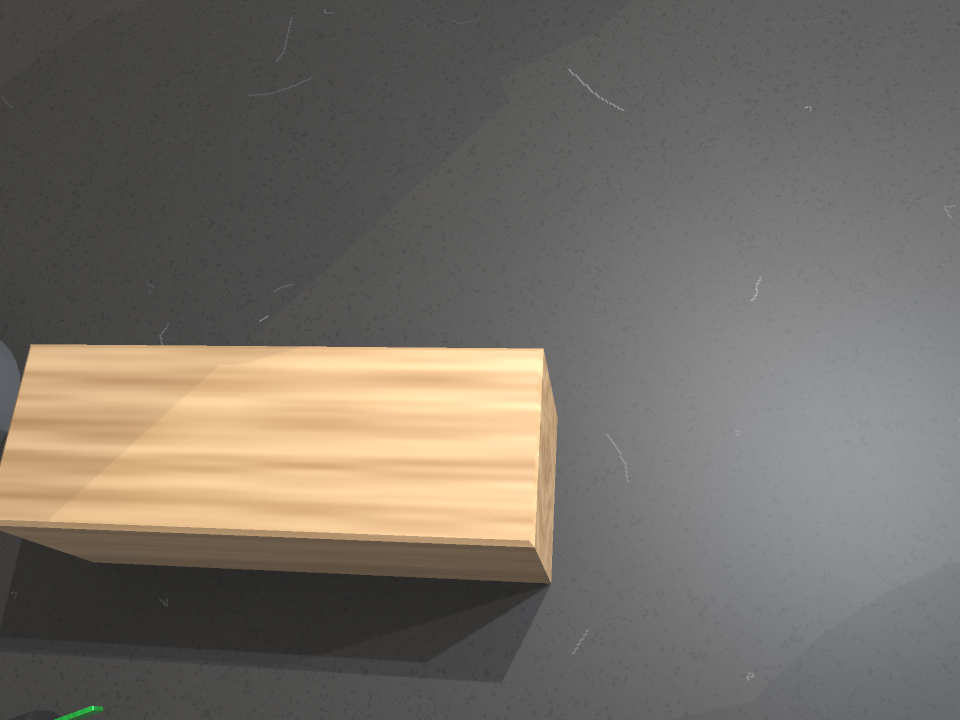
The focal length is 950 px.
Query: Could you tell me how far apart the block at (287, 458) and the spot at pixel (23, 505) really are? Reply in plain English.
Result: Looks like 7.7 cm.
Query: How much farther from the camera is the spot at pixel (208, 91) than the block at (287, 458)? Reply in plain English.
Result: Just about 13.3 cm.
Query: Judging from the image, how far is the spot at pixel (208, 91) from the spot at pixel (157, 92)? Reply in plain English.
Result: approx 2.3 cm
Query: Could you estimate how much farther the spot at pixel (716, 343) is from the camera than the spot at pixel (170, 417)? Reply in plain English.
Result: Looks like 5.2 cm.
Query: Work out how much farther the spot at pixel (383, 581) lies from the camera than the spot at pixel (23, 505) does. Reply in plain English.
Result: About 4.2 cm.
